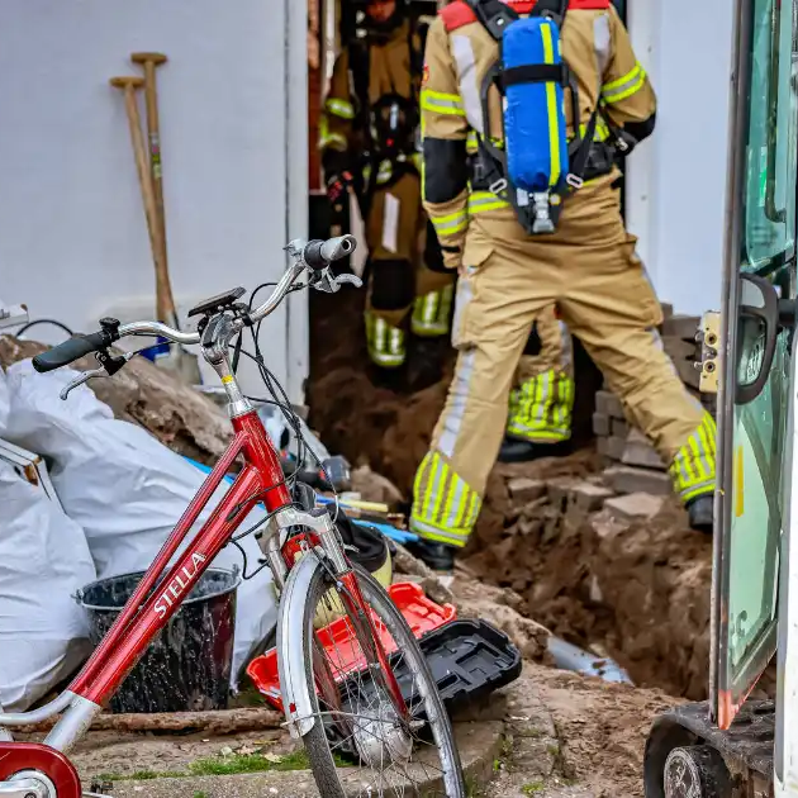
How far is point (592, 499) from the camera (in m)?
12.03
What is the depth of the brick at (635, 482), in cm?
1197.7
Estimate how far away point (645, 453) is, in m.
12.06
